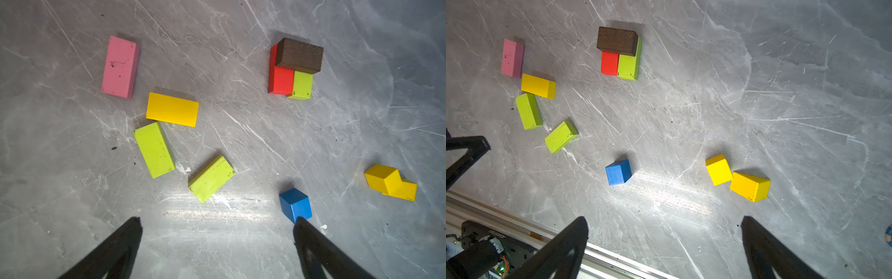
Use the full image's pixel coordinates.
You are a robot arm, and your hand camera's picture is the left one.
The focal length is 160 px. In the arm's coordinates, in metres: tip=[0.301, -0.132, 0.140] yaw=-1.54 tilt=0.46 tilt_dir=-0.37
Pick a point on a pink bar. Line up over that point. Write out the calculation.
Pink bar: at (120, 66)
Where the gripper would land: (199, 173)
Gap right in the image ≈ -0.089 m
Gap up in the image ≈ 0.123 m
Image right, in the arm's axes = (cos(yaw), sin(yaw)) = (cos(-1.54), sin(-1.54)) = (0.031, -1.000)
Image up, in the arm's axes = (-sin(yaw), cos(yaw)) = (1.000, 0.031)
Move = gap right × image right + gap up × image up = -0.089 × (0.031, -1.000) + 0.123 × (1.000, 0.031) = (0.120, 0.093) m
Goal = tip + move = (0.301, -0.132) + (0.120, 0.093) = (0.421, -0.039) m
Length of the move = √(0.120² + 0.093²) = 0.152 m
Lined up before moving (within 0.02 m)? 0.152 ≥ 0.02, so no
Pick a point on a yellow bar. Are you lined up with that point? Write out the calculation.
Yellow bar: at (172, 109)
Where the gripper would land: (199, 173)
Gap right in the image ≈ -0.033 m
Gap up in the image ≈ 0.079 m
Image right, in the arm's axes = (cos(yaw), sin(yaw)) = (cos(-1.54), sin(-1.54)) = (0.031, -1.000)
Image up, in the arm's axes = (-sin(yaw), cos(yaw)) = (1.000, 0.031)
Move = gap right × image right + gap up × image up = -0.033 × (0.031, -1.000) + 0.079 × (1.000, 0.031) = (0.078, 0.035) m
Goal = tip + move = (0.301, -0.132) + (0.078, 0.035) = (0.379, -0.097) m
Length of the move = √(0.078² + 0.035²) = 0.085 m
Lined up (within 0.02 m)? 0.085 ≥ 0.02, so no
